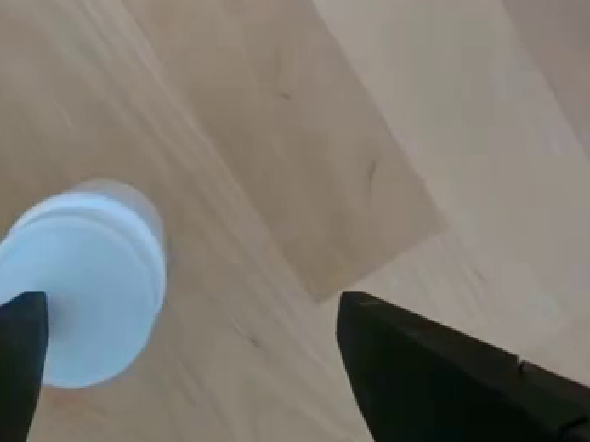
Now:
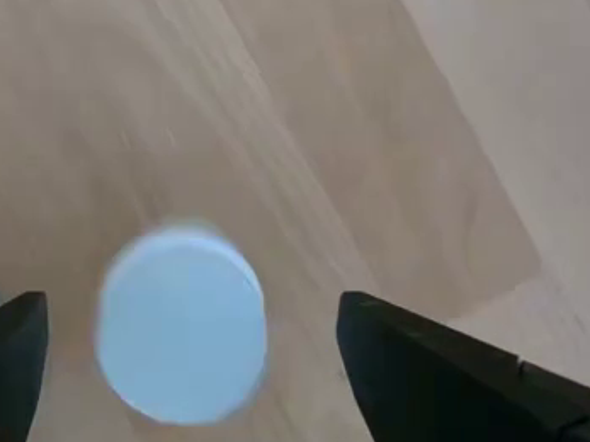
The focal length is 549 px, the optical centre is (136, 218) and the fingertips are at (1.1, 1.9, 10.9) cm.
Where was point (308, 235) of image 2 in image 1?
[208, 206]
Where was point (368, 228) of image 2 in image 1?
[268, 195]
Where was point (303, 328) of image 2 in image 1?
[207, 295]
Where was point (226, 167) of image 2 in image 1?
[123, 143]
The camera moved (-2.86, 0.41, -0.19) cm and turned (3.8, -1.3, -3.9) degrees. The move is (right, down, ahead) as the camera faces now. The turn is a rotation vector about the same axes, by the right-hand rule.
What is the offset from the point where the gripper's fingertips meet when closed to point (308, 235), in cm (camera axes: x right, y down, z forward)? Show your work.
In image 1: (208, 206)
Lens distortion: small
Without the rotation = (208, 206) rotated by (-3.8, 1.3, 3.9) degrees = (220, 248)
Parallax in x = 220 - 308 = -88 px
Pixels from centre = 220 - 136 = 84 px
Depth = (focal length * move right - pixels from centre * move ahead) / parallax = (549 * (-2.86) - 84 * (-0.19)) / (-88) = (-1570.14 - (-15.96)) / (-88) = -1554.18 / (-88) = 17.7 cm
Right of the camera = (x - centre x) * depth / focal length = (308 - 136) * 17.7 / 549 = 5.5 cm
Down from the camera = (y - centre y) * depth / focal length = (235 - 218) * 17.7 / 549 = 0.5 cm
From the fingertips = (right, down, depth) - fingertips = (5.5, 0.5, 17.7) - (1.1, 1.9, 10.9) = (4.4, -1.4, 6.8) cm
Would the fingertips close on that exact spot? no
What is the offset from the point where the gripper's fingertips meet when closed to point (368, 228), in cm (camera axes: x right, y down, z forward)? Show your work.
In image 1: (268, 195)
Lens distortion: small
Without the rotation = (268, 195) rotated by (-3.8, 1.3, 3.9) degrees = (281, 241)
Parallax in x = 281 - 368 = -87 px
Pixels from centre = 281 - 136 = 145 px
Depth = (focal length * move right - pixels from centre * move ahead) / parallax = (549 * (-2.86) - 145 * (-0.19)) / (-87) = (-1570.14 - (-27.55)) / (-87) = -1542.59 / (-87) = 17.7 cm
Right of the camera = (x - centre x) * depth / focal length = (368 - 136) * 17.7 / 549 = 7.5 cm
Down from the camera = (y - centre y) * depth / focal length = (228 - 218) * 17.7 / 549 = 0.3 cm
From the fingertips = (right, down, depth) - fingertips = (7.5, 0.3, 17.7) - (1.1, 1.9, 10.9) = (6.4, -1.6, 6.8) cm
Would the fingertips close on that exact spot? no
